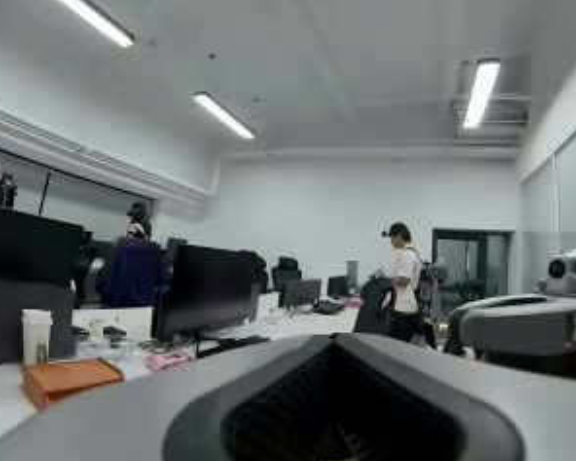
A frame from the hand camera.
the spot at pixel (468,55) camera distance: 2.67 metres
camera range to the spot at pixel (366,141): 4.30 metres
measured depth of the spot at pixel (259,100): 4.26 metres
